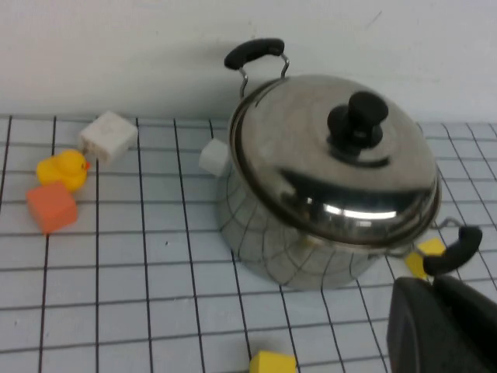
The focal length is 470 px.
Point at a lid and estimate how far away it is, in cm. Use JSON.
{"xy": [334, 158], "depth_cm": 43.8}
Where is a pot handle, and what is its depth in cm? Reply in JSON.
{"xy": [447, 266], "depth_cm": 51.9}
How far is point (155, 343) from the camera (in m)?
0.47
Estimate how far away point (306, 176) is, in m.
0.43
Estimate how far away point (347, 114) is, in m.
0.45
